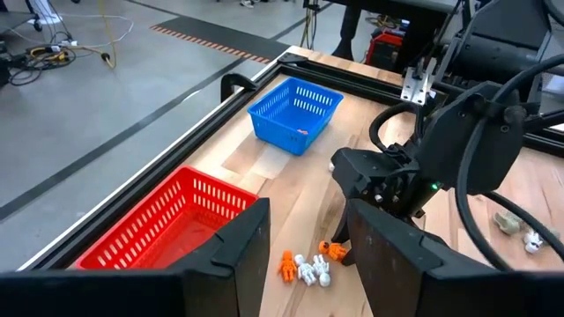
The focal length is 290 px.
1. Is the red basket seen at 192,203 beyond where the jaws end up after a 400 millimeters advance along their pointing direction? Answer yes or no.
no
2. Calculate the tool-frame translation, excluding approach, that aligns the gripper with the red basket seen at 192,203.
left 5.1 inches / down 4.9 inches
